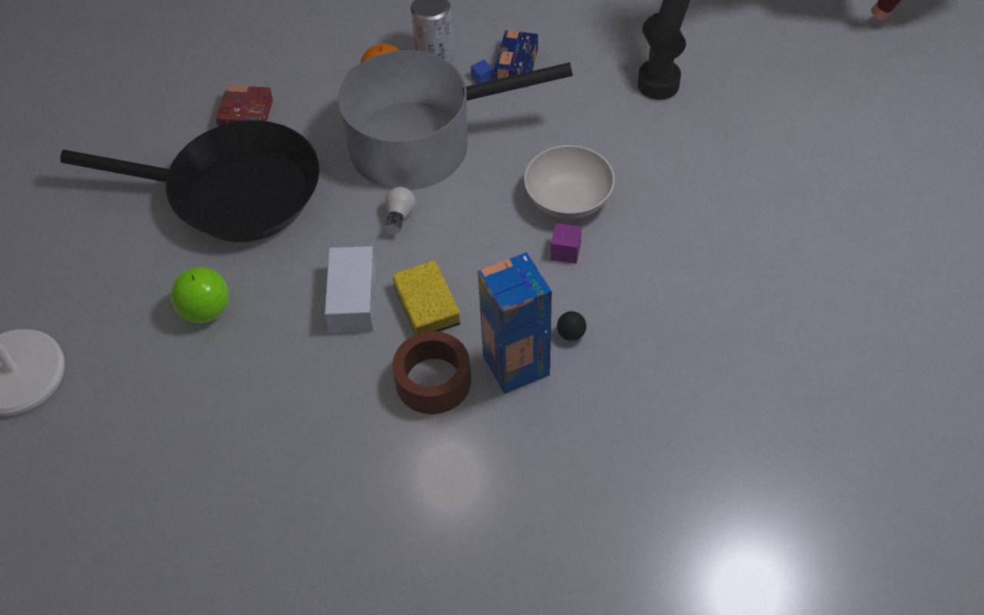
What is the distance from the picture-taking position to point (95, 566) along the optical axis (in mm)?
1554

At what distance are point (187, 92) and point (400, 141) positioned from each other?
1.522 feet

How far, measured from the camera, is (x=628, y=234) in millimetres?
1847

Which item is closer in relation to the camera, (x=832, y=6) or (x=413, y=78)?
(x=413, y=78)

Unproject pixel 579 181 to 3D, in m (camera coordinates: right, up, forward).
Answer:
(0.138, 0.200, 1.905)

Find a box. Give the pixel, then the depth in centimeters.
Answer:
(515, 321), 155.5 centimeters

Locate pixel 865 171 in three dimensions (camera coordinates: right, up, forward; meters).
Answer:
(0.591, 0.216, 1.907)

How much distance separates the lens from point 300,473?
162.4 cm

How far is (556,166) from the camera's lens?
1906 mm

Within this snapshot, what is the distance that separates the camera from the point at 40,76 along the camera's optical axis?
2.08 m

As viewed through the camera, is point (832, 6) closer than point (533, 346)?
No

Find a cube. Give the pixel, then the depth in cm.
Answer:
[566, 243], 178.9 cm

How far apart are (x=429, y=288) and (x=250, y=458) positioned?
35.4 cm

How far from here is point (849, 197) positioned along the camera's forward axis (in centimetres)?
187.6

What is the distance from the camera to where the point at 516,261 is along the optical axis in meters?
1.57

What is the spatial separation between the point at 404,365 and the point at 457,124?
411mm

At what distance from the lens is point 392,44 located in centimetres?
210.7

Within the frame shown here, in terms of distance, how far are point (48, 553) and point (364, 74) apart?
868 millimetres

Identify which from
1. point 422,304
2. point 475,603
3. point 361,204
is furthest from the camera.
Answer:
point 361,204
